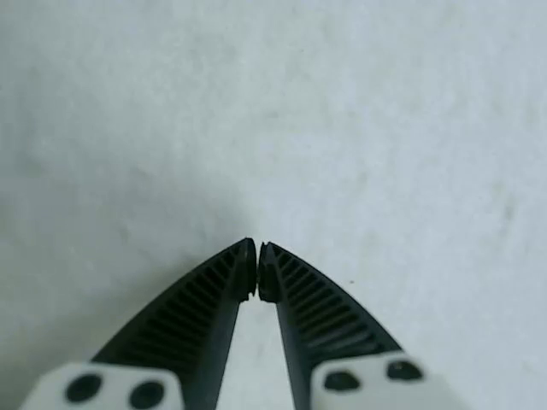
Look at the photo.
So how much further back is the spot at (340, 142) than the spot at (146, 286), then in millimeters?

24 mm

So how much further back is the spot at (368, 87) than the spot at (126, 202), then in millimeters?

29 mm

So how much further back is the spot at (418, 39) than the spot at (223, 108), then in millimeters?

26 mm

